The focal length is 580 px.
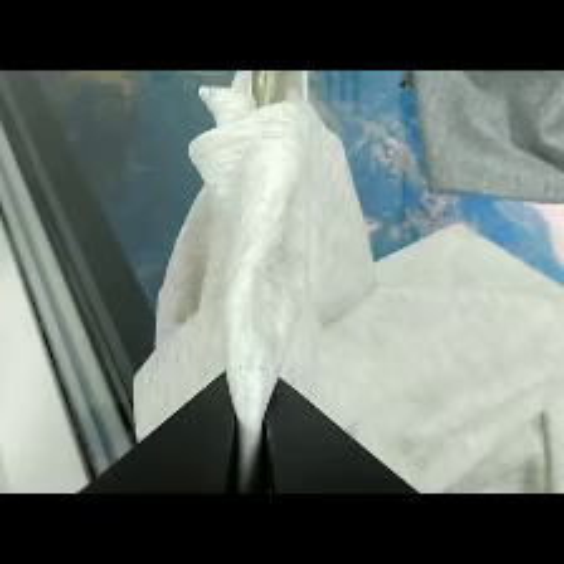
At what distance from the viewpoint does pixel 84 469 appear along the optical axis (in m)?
0.502

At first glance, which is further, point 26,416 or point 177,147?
point 177,147

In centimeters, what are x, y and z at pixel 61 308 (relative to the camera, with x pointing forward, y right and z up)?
(60.8, -19.3, 0.4)

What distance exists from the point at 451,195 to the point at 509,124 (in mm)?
103

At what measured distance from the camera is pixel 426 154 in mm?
657

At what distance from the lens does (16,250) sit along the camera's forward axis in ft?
2.192

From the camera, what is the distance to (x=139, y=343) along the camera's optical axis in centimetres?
56.8

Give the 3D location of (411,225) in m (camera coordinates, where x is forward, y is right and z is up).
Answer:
(0.604, 0.174, 0.091)

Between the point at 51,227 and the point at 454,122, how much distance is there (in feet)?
1.586

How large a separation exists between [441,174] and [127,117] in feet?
1.399

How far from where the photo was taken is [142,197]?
691 mm

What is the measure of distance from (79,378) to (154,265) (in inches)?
5.78

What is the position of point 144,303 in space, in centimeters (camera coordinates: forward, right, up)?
(59.6, -10.4, 1.0)

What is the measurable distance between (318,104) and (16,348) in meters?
0.478

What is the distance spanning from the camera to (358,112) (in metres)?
0.730

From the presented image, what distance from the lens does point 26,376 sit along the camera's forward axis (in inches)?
22.22

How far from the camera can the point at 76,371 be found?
562mm

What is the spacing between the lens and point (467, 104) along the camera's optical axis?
2.165 feet

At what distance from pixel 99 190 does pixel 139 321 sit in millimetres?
217
